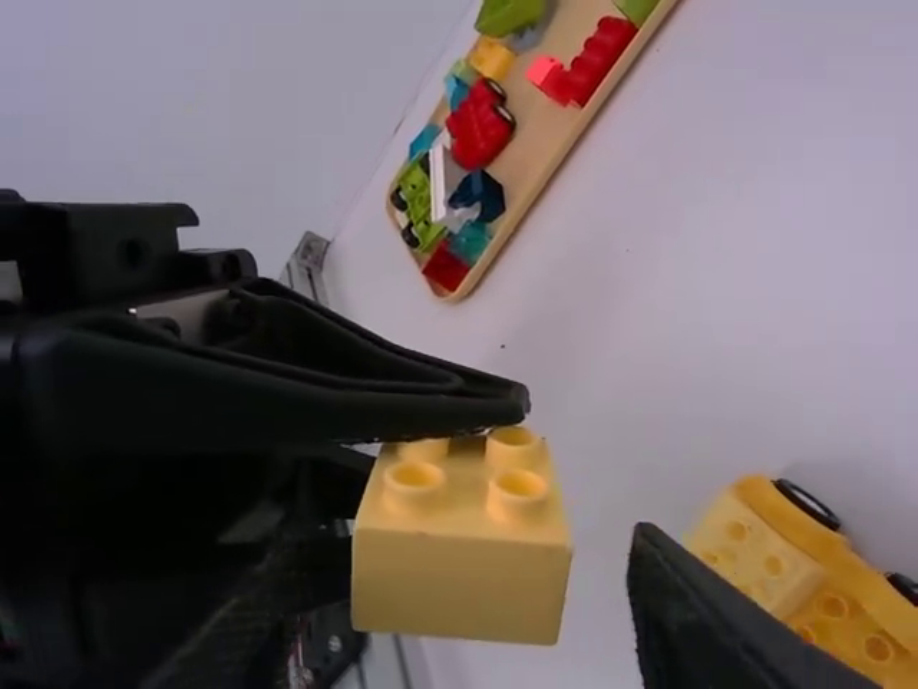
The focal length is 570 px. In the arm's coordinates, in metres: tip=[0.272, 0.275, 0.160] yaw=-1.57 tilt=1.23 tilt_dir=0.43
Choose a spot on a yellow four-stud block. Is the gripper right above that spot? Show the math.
Yellow four-stud block: at (459, 586)
Spot straight below the gripper: (464, 557)
Gap right in the picture ≈ 0.007 m
Gap up in the picture ≈ -0.007 m
Picture right, in the arm's axes = (cos(yaw), sin(yaw)) = (cos(-1.57), sin(-1.57)) = (0.001, -1.000)
Picture up, in the arm's axes = (-sin(yaw), cos(yaw)) = (1.000, 0.001)
Move = gap right × picture right + gap up × picture up = 0.007 × (0.001, -1.000) + (-0.007) × (1.000, 0.001) = (-0.007, -0.007) m
New position = tip + move = (0.272, 0.275) + (-0.007, -0.007) = (0.265, 0.268) m
Length of the move = √((-0.007)² + (-0.007)²) = 0.010 m
Lined up (within 0.02 m)? 0.010 < 0.02, so yes
